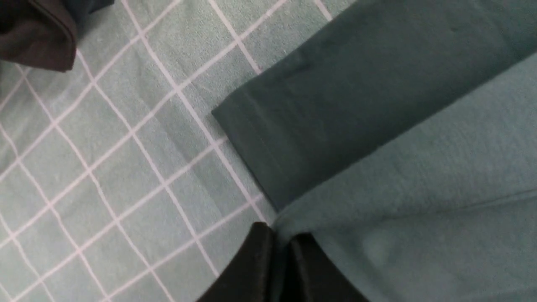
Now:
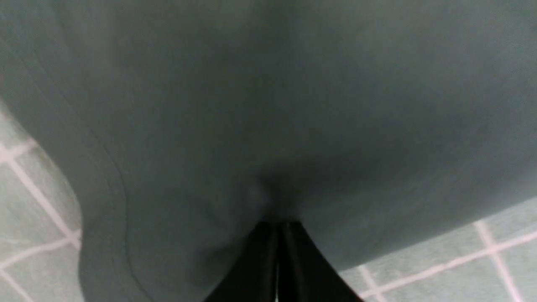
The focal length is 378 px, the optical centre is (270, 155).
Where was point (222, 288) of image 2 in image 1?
on the gripper
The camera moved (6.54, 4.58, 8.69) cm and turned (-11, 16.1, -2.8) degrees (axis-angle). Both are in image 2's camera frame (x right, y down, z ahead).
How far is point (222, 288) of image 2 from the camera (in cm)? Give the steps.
Match in image 1: it moves with the camera, so can't triangulate
Depth ≈ 7.8 cm
